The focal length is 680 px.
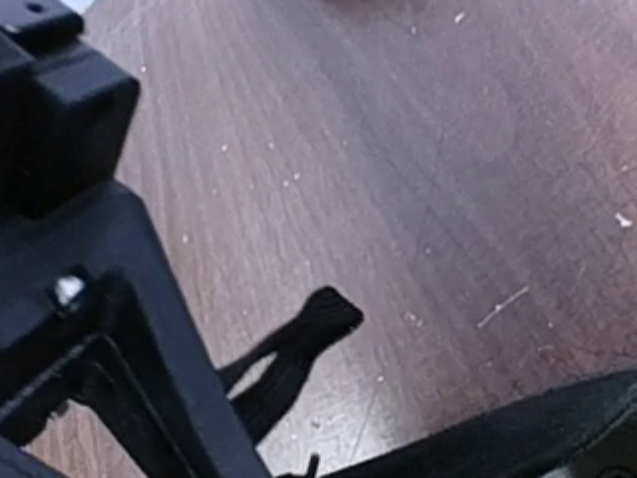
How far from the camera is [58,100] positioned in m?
0.094

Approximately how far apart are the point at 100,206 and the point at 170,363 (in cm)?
2.9

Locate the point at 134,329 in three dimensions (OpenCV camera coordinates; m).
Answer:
(-0.031, 0.015, 0.110)

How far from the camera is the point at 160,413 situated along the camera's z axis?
11.0cm

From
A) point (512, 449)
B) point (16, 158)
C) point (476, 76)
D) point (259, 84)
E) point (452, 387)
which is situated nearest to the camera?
point (16, 158)

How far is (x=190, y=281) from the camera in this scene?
0.292 metres

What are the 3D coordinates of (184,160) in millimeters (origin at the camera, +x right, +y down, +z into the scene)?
(-69, -40, 341)

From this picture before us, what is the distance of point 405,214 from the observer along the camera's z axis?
0.235m

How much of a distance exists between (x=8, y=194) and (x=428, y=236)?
15.0 centimetres

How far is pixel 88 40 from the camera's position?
0.528 metres

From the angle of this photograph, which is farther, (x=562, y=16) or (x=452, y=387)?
(x=562, y=16)

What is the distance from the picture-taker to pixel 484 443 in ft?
0.441

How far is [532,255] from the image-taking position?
0.197 m

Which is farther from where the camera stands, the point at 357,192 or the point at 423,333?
the point at 357,192

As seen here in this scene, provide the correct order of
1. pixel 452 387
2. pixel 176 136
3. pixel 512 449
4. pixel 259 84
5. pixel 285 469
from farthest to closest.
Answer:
pixel 176 136
pixel 259 84
pixel 285 469
pixel 452 387
pixel 512 449

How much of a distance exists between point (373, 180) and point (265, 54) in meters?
0.125

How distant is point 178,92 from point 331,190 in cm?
15.9

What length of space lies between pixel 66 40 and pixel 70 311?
44mm

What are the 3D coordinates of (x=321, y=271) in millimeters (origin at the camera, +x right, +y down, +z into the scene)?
(1, 12, 246)

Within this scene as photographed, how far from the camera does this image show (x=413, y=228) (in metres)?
0.230

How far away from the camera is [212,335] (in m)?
0.268

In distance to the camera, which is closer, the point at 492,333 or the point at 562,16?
the point at 492,333

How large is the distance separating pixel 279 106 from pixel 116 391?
212 millimetres
